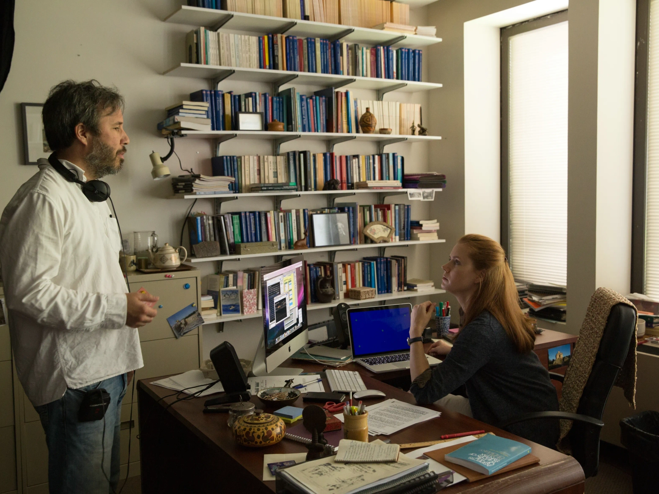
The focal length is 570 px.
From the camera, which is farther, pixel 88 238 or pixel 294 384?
pixel 294 384

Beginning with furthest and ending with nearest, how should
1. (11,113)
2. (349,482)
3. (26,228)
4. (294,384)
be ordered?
(11,113) → (294,384) → (26,228) → (349,482)

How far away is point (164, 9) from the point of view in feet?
11.8

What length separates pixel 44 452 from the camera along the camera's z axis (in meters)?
3.03

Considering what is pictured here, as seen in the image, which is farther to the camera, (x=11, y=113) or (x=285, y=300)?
(x=11, y=113)

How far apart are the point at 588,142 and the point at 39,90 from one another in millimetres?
3308

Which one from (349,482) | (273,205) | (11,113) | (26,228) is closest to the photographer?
(349,482)

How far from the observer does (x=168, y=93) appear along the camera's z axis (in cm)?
362

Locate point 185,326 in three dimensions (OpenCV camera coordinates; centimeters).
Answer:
(-69, 38, 275)

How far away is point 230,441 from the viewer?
1.74 meters

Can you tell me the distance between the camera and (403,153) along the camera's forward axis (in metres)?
4.64

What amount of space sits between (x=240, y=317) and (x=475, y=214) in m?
2.05

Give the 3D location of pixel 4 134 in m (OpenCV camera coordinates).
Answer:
(-1.81, -0.62, 3.22)

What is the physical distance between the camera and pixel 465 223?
175 inches

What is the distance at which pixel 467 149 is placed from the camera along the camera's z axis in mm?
4433

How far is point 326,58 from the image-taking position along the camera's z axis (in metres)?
4.00

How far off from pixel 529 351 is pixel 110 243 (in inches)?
60.8

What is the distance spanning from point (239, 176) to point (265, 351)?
180cm

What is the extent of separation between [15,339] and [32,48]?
2162mm

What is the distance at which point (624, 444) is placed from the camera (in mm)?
2908

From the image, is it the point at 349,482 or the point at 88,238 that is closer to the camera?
the point at 349,482

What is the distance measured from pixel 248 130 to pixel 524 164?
7.16 feet

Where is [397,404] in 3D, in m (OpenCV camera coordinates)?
(0.24, 0.56, 2.03)
